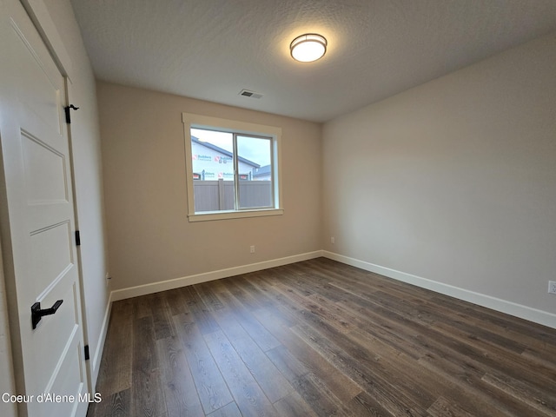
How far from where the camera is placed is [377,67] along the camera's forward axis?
8.24ft

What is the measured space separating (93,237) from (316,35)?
2576 millimetres

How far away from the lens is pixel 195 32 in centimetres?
194

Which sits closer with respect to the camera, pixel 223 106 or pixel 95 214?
pixel 95 214

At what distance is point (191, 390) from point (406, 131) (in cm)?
366

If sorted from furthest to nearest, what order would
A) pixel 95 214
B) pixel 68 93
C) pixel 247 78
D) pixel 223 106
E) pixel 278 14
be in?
pixel 223 106, pixel 247 78, pixel 95 214, pixel 278 14, pixel 68 93

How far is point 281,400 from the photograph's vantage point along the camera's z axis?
4.72 ft

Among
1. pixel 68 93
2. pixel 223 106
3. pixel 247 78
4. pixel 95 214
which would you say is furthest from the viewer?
pixel 223 106

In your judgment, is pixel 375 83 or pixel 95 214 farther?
pixel 375 83

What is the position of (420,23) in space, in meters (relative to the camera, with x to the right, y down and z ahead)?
(1.17, -1.51, 1.87)

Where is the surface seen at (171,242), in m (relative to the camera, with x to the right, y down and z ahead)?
(-1.47, 0.47, 3.16)

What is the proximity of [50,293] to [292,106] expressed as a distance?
3.50m

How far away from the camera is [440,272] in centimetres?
291

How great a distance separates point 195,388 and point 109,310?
1.64 m

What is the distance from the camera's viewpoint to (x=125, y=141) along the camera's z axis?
2836mm

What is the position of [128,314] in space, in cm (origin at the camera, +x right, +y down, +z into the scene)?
(-164, 116, 250)

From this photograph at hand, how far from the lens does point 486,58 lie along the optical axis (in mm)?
2383

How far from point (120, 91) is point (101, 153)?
0.81 metres

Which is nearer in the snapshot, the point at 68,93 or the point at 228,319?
the point at 68,93

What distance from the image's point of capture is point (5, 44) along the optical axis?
710 mm

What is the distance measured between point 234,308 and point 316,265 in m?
1.92

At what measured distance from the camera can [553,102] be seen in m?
2.05

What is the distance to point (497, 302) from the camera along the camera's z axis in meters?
2.45
